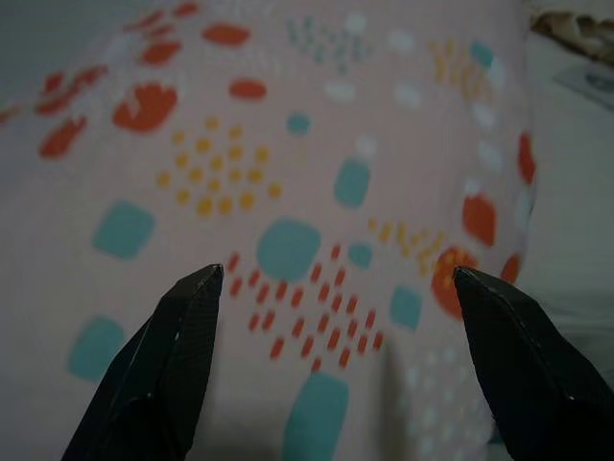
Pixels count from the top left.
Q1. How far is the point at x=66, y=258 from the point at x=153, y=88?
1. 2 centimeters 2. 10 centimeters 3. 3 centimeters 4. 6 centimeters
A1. 2

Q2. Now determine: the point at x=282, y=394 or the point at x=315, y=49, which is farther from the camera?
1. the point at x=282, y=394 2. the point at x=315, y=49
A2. 2

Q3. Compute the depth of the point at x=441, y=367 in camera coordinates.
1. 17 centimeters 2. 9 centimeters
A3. 1

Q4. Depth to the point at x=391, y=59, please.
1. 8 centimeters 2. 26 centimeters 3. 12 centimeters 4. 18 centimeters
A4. 2

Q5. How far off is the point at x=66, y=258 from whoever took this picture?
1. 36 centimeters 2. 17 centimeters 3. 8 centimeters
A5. 2

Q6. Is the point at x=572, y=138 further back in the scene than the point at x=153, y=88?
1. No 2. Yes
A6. 2

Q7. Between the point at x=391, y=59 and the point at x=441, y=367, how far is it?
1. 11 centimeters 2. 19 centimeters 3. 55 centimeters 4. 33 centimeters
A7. 2

